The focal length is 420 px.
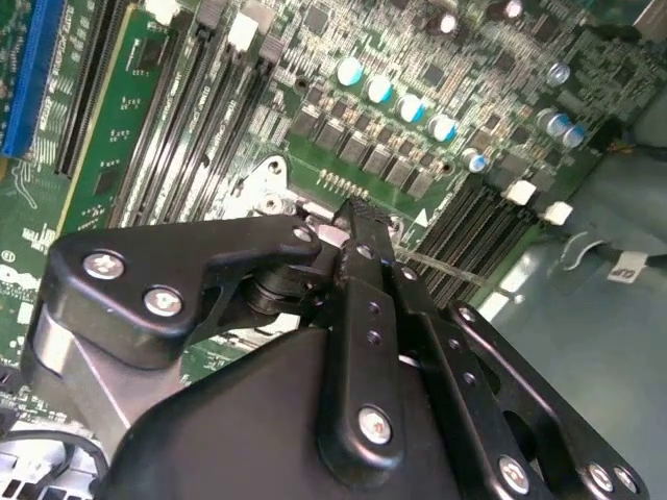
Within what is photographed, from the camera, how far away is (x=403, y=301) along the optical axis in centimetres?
11.0

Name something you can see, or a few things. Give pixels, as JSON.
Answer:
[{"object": "wire locking lever", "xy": [465, 276]}]

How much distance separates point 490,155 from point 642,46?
6.5cm

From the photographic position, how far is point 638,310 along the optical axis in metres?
0.139

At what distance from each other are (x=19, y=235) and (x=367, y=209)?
0.143 metres

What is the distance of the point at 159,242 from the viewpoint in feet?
0.264

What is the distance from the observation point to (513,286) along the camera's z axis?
0.194 m

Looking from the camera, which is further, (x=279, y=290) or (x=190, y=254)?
(x=279, y=290)

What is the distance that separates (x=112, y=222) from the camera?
0.526 ft

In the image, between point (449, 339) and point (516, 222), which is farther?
point (516, 222)

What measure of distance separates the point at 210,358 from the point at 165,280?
14.7cm

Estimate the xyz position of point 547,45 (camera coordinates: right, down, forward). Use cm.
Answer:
(7.9, -7.4, 14.9)

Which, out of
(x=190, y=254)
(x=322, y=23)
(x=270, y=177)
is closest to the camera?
(x=190, y=254)

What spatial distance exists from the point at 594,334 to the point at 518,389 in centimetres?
7.2

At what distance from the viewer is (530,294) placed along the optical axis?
0.184 m

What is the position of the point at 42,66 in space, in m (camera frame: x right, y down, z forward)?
(-0.097, -0.061, 0.138)

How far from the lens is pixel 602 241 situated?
0.521 feet

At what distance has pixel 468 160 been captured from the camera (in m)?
0.162
